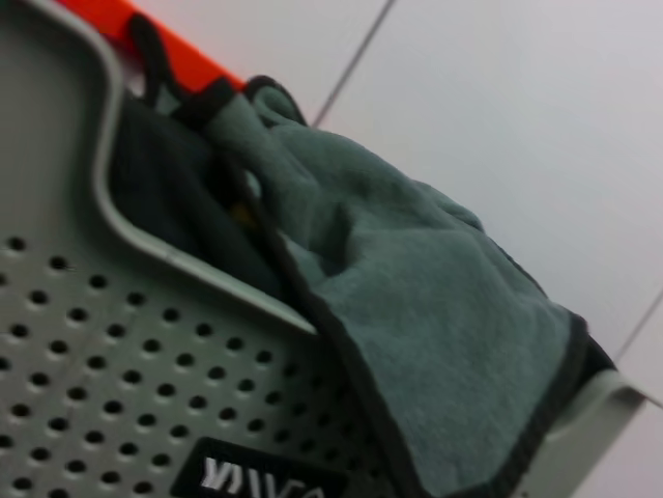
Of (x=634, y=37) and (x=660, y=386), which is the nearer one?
(x=634, y=37)

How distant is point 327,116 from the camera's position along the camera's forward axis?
408 mm

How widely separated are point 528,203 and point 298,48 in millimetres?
223

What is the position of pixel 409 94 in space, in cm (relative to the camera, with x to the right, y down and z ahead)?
(5.8, -10.7, 43.0)

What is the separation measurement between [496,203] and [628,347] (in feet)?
0.788

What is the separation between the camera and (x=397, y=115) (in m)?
0.431

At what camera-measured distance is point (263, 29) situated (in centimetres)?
37.6

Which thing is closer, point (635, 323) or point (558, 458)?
point (558, 458)

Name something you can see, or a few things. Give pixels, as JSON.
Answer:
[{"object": "bright orange strip", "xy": [191, 64]}, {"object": "box wall", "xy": [105, 363]}, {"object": "towel", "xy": [414, 312]}]

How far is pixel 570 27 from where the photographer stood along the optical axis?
468 mm

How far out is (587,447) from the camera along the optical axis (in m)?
0.260

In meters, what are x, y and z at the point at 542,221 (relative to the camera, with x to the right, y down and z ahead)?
(0.173, -0.024, 0.505)

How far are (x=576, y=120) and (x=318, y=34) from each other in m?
0.226

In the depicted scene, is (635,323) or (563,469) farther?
(635,323)

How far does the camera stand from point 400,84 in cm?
42.5

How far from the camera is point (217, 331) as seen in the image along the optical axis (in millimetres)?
180

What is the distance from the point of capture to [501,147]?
1.548ft

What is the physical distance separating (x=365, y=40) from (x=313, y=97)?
0.050 meters
